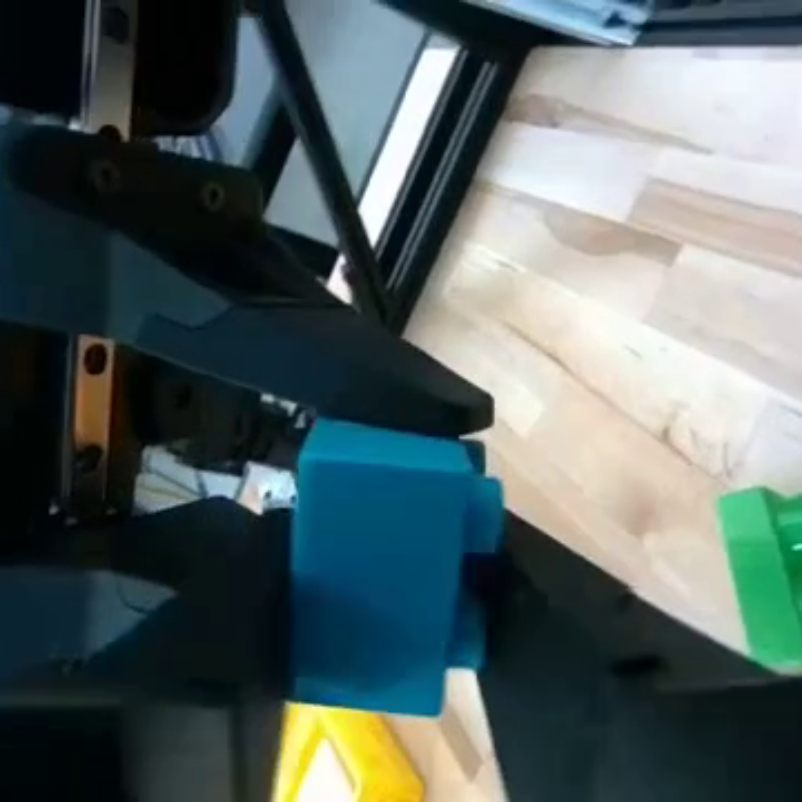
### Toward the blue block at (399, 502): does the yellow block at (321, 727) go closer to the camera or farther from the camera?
closer

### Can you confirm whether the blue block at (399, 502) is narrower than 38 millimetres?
yes

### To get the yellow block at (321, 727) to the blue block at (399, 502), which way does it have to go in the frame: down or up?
up

